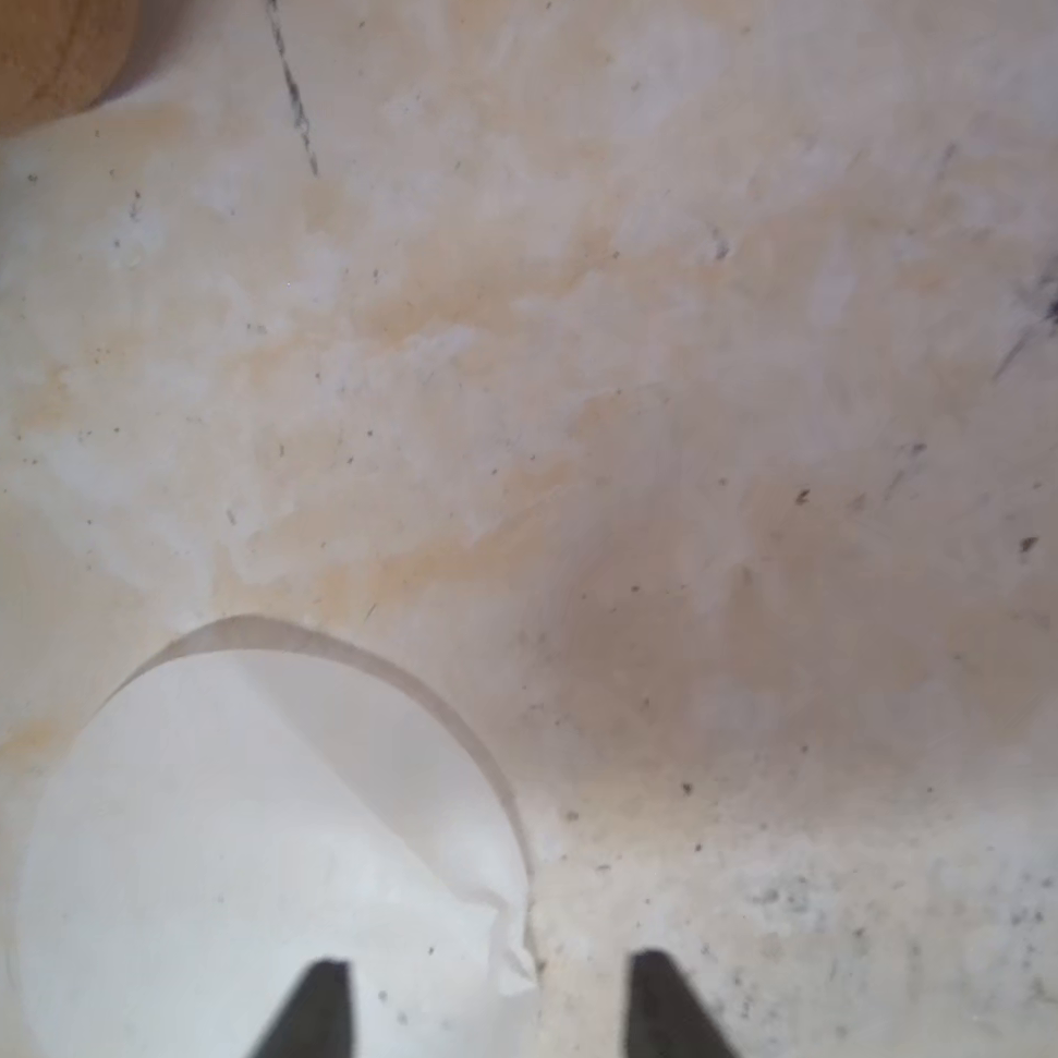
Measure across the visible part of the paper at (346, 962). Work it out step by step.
True span: about 12.2 cm
Edges: (25, 864), (534, 1020)
Span in the image = sqrt((534 - 25)^2 + (1020 - 864)^2) = 532 px
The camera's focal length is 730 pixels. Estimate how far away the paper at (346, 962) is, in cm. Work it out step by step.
Depth = focal length * true span / span in the image = 730 * 12.2 / 532 = 16.7 cm
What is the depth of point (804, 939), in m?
0.14
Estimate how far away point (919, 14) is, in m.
0.15
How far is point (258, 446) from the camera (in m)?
0.17
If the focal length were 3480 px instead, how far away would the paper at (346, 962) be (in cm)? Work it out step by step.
Depth = focal length * true span / span in the image = 3480 * 12.2 / 532 = 79.8 cm
